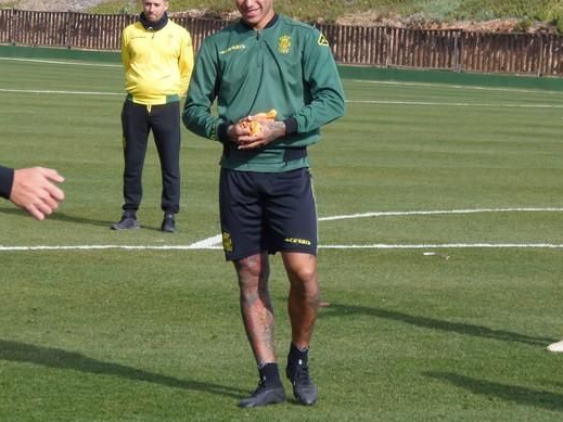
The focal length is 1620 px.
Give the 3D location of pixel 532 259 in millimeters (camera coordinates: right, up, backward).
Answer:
(2106, -410, -13597)

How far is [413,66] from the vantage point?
59705mm

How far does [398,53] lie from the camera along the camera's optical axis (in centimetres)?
6051

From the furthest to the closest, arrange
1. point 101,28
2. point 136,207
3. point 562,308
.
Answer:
1. point 101,28
2. point 136,207
3. point 562,308

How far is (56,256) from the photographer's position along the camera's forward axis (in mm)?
13056

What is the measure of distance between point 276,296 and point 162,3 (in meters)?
4.70

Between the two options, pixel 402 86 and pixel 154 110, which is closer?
pixel 154 110

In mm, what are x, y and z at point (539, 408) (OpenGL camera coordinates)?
(1323, -1012, -8302)

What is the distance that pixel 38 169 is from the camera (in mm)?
5371

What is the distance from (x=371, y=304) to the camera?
1122cm

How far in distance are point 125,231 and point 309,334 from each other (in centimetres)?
666

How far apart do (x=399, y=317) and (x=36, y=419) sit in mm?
3617

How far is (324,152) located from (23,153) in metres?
4.58

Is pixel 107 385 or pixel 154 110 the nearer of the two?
pixel 107 385

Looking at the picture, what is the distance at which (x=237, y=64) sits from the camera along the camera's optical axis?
8132 mm

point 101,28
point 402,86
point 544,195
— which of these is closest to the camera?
point 544,195

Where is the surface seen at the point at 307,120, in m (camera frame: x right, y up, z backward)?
(0.13, 0.45, -8.05)

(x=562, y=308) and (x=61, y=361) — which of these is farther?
(x=562, y=308)

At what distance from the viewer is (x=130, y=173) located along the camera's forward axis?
15.2m

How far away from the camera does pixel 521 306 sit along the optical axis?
1140cm

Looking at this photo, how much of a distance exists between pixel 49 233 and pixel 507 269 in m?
4.18

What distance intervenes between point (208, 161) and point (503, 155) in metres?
4.73

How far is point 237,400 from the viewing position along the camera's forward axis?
826cm
